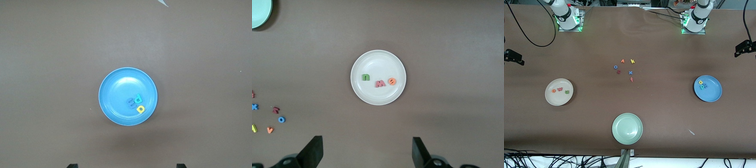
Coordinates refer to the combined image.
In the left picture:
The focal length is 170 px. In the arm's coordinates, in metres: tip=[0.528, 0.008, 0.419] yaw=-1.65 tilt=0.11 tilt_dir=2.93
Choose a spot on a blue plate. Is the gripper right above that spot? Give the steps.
Blue plate: pixel (116, 90)
Spot straight below the gripper: (136, 99)
Gap right in the picture: about -0.070 m
Gap up in the picture: about 0.034 m
Picture right, in the arm's axes = (cos(yaw), sin(yaw)) = (cos(-1.65), sin(-1.65)) = (-0.079, -0.997)
Picture up, in the arm's axes = (-sin(yaw), cos(yaw)) = (0.997, -0.079)
Move = gap right * picture right + gap up * picture up = -0.070 * (-0.079, -0.997) + 0.034 * (0.997, -0.079) = (0.039, 0.067) m
Goal = tip + move = (0.528, 0.008) + (0.039, 0.067) = (0.567, 0.075) m
Distance to move = sqrt(0.039^2 + 0.067^2) = 0.078 m
Lined up (within 0.02 m)? 0.078 >= 0.02, so no
